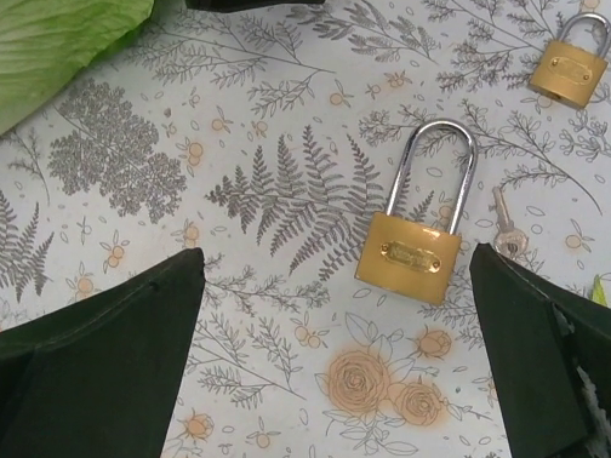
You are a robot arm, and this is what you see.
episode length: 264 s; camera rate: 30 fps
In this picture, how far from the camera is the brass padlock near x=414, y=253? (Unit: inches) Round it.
11
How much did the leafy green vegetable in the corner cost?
The photo can't show what the vegetable cost.
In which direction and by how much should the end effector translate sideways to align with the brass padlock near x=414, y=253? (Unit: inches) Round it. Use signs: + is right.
+2
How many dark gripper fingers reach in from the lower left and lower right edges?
Two fingers
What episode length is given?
The episode length is given as 264 s.
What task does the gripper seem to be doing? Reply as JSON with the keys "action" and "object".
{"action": "reaching to grasp", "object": "padlock"}
